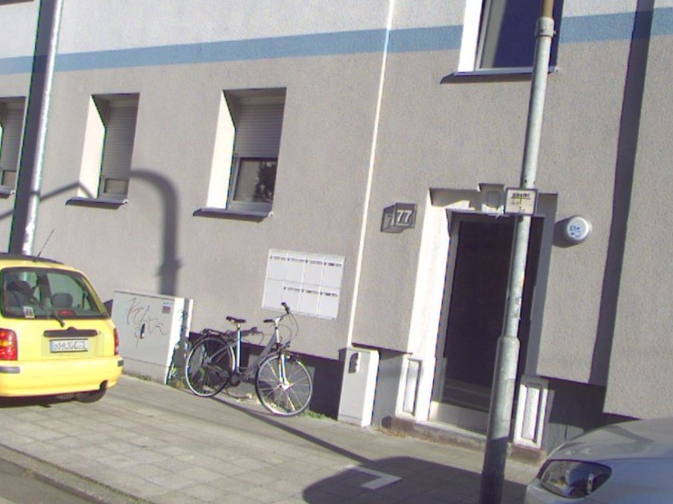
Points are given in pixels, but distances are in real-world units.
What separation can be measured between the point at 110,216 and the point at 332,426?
4.68 meters

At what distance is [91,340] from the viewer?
7.44 metres

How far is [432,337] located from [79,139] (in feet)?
20.3

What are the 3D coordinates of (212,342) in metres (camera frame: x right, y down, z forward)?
(-1.47, 1.03, 9.25)

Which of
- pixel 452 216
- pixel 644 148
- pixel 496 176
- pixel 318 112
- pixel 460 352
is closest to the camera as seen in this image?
pixel 644 148

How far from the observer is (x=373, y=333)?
868 cm

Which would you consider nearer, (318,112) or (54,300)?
(54,300)

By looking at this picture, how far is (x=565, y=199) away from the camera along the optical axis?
7769 millimetres

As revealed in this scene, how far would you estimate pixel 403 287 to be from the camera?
8577mm

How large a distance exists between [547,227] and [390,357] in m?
2.18

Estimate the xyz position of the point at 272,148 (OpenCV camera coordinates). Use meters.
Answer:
(-0.82, -1.26, 10.09)

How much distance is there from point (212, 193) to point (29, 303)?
2.86m

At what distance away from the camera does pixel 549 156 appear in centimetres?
780

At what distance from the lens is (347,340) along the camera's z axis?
8783 millimetres

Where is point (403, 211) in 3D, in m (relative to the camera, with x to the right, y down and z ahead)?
(0.72, -0.43, 8.66)

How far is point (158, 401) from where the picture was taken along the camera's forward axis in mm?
8702

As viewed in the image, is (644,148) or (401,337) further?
(401,337)

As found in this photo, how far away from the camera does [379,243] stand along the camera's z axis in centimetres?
878

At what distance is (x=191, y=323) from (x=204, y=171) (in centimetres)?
187

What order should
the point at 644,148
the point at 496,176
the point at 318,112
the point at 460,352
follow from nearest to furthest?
the point at 644,148 → the point at 496,176 → the point at 318,112 → the point at 460,352

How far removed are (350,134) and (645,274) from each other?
3542mm

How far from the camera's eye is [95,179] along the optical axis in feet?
38.3

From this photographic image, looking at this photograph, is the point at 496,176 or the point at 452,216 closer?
the point at 496,176
